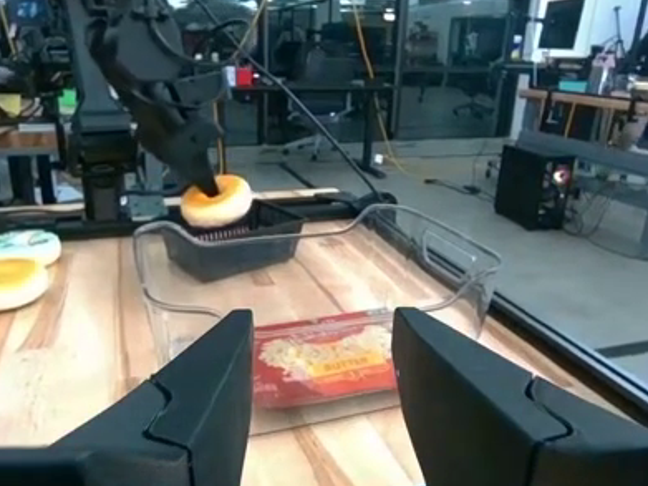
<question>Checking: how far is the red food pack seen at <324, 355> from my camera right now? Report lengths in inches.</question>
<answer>Somewhere near 16.3 in.</answer>
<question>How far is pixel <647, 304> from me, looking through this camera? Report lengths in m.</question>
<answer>The camera is 2.516 m from pixel <647, 304>.</answer>
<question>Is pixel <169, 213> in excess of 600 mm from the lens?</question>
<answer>Yes.</answer>
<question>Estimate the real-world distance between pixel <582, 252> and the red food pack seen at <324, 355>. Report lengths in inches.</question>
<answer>Just about 120.6 in.</answer>
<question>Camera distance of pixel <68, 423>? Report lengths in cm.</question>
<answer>It's about 35.9 cm away.</answer>
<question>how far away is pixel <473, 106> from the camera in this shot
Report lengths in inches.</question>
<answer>I'd say 210.8 in.</answer>
